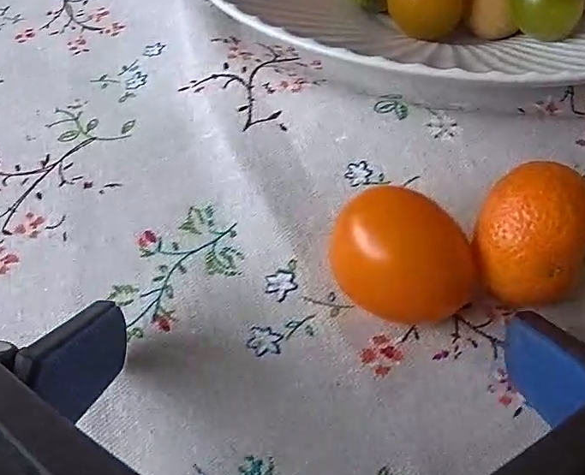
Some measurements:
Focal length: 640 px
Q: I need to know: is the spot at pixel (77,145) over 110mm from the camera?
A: yep
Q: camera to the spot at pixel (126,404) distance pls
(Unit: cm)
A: approx. 14.8cm
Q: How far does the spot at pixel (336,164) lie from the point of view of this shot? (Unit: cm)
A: approx. 19.6cm
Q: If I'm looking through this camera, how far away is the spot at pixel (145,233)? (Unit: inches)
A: approx. 7.2in
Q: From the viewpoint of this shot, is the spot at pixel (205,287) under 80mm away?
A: nope
